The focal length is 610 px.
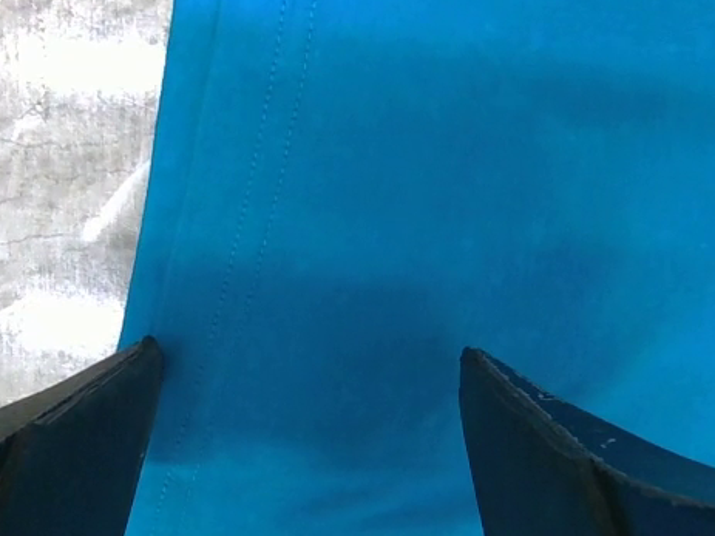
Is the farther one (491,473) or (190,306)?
(190,306)

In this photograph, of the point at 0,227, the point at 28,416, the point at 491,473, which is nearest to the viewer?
the point at 28,416

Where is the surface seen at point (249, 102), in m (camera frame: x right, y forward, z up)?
(-0.025, 0.139, 0.038)

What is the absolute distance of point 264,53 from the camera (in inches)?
5.37

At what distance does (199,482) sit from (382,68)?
11.5 centimetres

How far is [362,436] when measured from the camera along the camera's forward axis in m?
0.157

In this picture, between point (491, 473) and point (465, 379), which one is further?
point (465, 379)

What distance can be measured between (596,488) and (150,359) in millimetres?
102

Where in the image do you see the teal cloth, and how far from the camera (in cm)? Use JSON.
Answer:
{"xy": [457, 144], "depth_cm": 14.3}

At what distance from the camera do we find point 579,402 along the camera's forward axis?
0.158 meters

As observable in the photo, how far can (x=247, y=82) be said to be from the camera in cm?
13.8

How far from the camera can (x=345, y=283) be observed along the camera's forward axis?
0.487 ft

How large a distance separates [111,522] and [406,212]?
9.3cm

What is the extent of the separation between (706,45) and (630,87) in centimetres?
1.9

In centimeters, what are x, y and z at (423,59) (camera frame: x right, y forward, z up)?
(1.5, 13.9, 4.7)

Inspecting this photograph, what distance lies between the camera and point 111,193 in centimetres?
14.1

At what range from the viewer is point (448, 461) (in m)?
0.159

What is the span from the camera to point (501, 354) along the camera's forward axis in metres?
0.154
